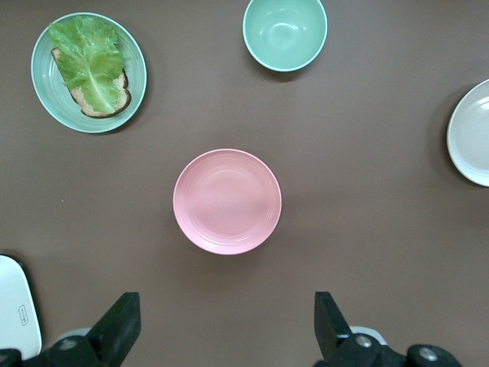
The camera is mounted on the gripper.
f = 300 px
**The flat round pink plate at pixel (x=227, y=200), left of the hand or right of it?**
left

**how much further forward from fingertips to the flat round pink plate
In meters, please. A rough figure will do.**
0.40

